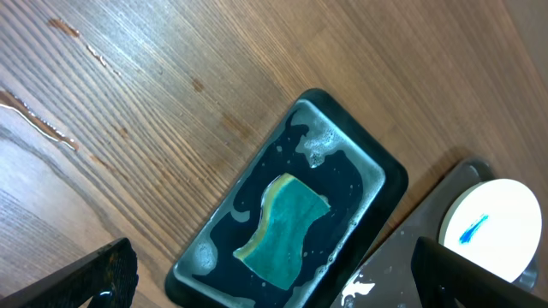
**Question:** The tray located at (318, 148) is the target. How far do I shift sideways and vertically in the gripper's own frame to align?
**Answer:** right: 0.056 meters, down: 0.075 meters

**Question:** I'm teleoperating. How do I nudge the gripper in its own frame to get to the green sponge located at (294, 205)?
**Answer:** right: 0.024 meters, down: 0.134 meters, forward: 0.209 meters

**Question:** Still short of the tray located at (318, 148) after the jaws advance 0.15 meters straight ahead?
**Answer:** yes

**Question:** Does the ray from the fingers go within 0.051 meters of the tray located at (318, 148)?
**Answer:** no

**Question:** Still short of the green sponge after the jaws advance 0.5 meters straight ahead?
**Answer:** no

